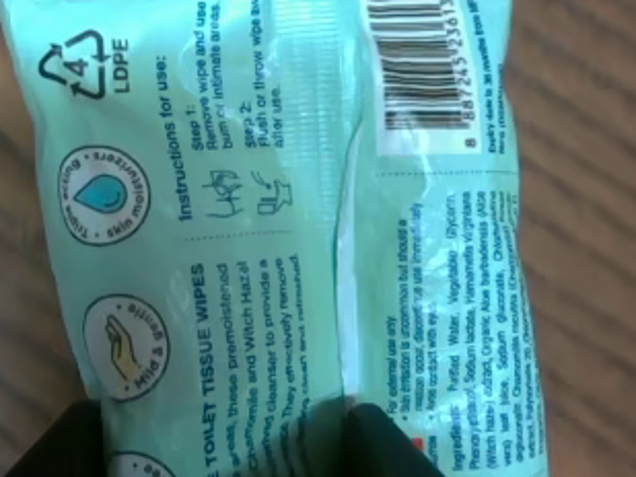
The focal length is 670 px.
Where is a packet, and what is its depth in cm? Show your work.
Pixel: (278, 157)
Edge pixels: (52, 258), (517, 221)
Apparent size = sqrt((517 - 52)**2 + (258 - 221)**2) = 466 px
Real size ~ 6.5 cm
Distance from the camera = focal length * real size / apparent size = 670 * 6.5 / 466 = 9.3 cm
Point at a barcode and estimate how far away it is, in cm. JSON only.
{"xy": [425, 79], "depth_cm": 9.4}
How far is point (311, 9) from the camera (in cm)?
9.0
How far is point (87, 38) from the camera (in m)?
0.086
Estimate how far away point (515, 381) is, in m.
0.093
